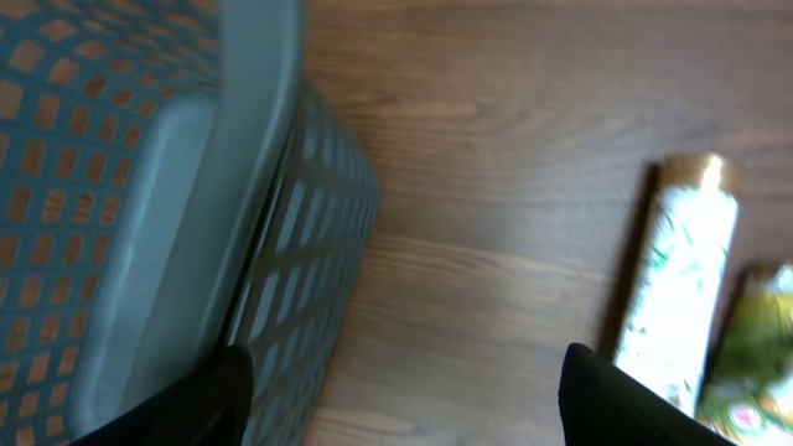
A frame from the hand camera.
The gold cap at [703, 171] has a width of 2.5 cm.
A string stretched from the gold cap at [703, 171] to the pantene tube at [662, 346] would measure 12.4 cm.
